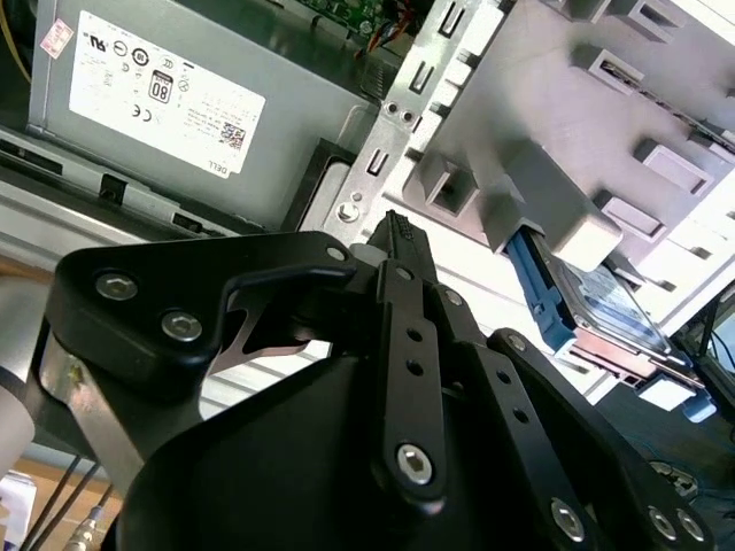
In camera coordinates, the point at (590,157) has a depth of 349 mm.
Straight-line distance, the point at (172,261) to the point at (380,44): 194 mm.
From the point at (432,277) to the point at (590,157) it is 277 mm.
